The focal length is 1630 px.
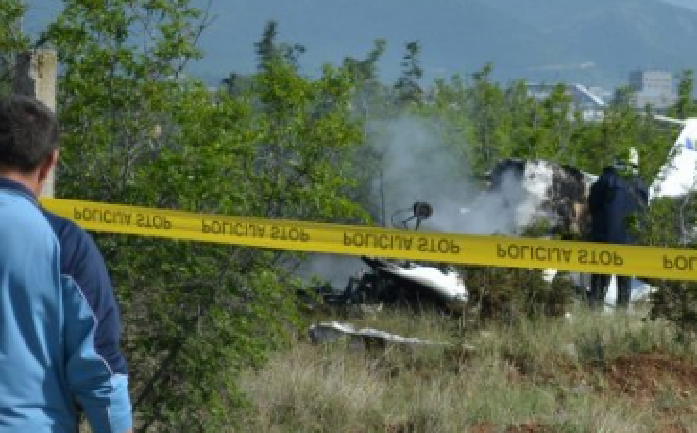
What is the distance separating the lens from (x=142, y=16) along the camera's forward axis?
28.3 ft

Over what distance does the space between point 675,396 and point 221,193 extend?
4.90 meters

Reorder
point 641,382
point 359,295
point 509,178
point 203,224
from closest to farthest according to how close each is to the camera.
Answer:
point 203,224 < point 641,382 < point 359,295 < point 509,178

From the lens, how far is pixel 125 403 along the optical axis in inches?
168

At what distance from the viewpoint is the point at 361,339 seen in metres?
13.4

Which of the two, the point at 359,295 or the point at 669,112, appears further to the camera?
the point at 669,112

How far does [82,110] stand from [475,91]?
67.6 ft

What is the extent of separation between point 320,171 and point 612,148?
14.0 m

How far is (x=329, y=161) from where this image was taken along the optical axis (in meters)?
8.32

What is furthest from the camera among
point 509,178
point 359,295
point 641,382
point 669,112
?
point 669,112

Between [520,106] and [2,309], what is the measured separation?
24869mm

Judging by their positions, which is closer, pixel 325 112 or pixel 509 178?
pixel 325 112

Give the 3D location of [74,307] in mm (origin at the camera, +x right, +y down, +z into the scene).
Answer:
(-693, 230, 4154)

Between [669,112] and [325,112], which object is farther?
[669,112]

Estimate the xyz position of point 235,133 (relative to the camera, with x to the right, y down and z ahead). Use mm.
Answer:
(-558, -409, 8072)

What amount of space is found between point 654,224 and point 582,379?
1.99 metres

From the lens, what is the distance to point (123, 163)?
835 cm

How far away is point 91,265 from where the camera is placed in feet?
13.8

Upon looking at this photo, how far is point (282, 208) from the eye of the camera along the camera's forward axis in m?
8.18

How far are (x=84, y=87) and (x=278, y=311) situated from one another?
1.49 metres

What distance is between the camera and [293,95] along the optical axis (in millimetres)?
8252

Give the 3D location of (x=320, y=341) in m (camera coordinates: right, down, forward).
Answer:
(-0.24, 1.04, 13.60)

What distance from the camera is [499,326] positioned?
45.4 ft
